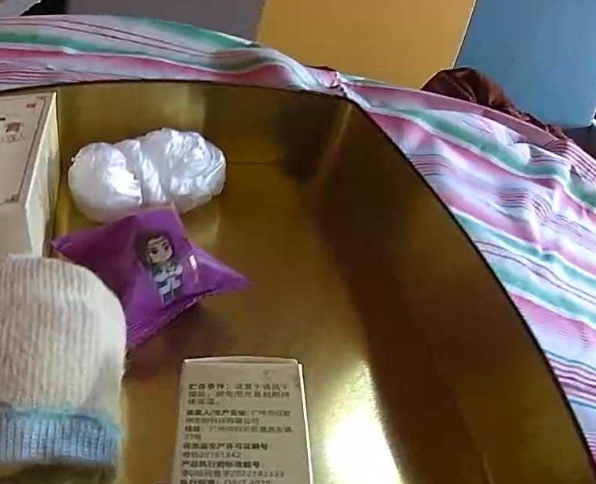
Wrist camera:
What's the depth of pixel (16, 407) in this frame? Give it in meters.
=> Pixel (16, 407) appears at a camera distance of 0.097 m.
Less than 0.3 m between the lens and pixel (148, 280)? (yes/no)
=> Yes.
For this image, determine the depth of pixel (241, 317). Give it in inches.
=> The estimated depth of pixel (241, 317) from the camera is 7.7 in.
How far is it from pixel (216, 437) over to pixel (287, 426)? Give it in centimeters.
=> In the real scene, pixel (216, 437) and pixel (287, 426) are separated by 1.6 cm, point to point.
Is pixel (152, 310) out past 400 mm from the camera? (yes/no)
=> No.
